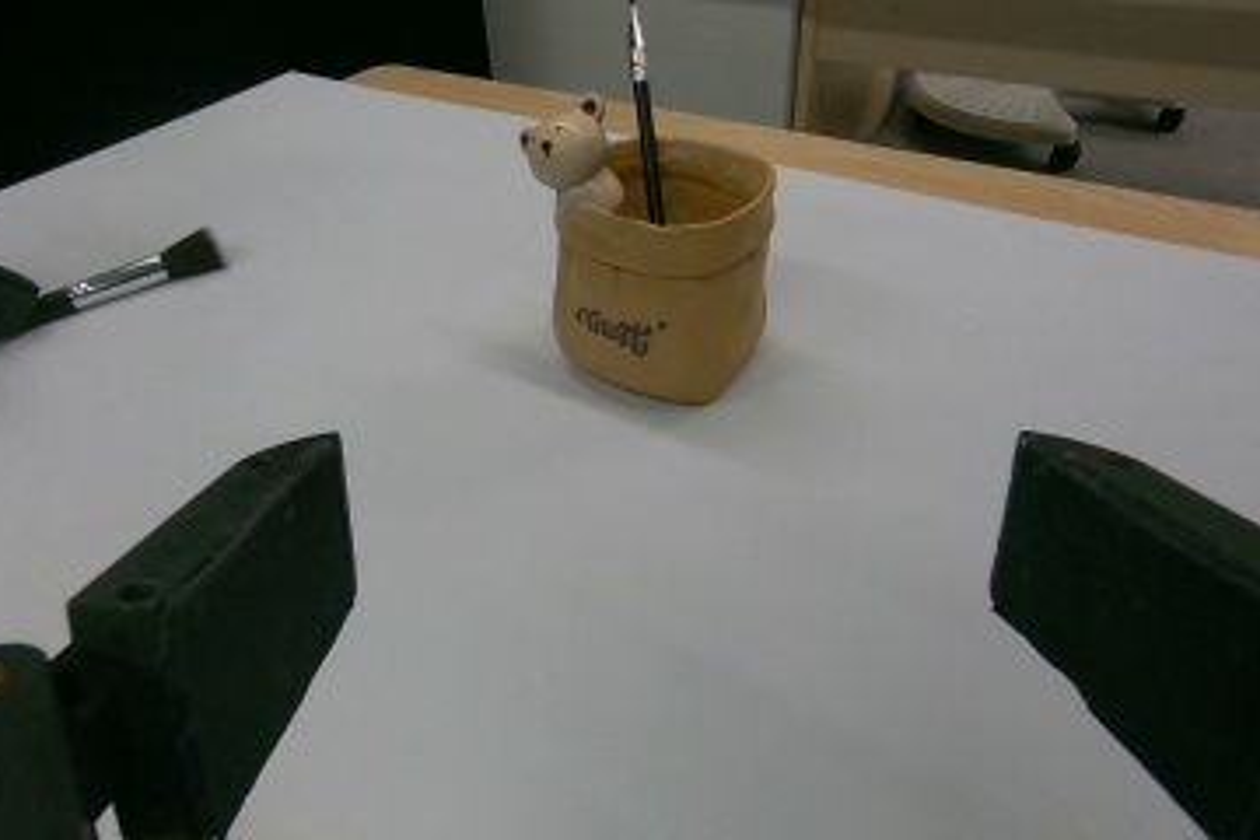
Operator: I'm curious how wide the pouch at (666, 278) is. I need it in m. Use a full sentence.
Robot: The real-world width of the pouch at (666, 278) is close to 0.073 m.
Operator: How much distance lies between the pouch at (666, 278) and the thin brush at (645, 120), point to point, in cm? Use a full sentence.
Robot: The real-world distance between the pouch at (666, 278) and the thin brush at (645, 120) is approximately 7.4 cm.
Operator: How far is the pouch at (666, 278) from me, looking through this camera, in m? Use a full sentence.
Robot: In camera coordinates, the pouch at (666, 278) has a depth of 0.255 m.
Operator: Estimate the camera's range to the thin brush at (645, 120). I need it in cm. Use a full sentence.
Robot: The thin brush at (645, 120) lies at roughly 28.7 cm from the camera.
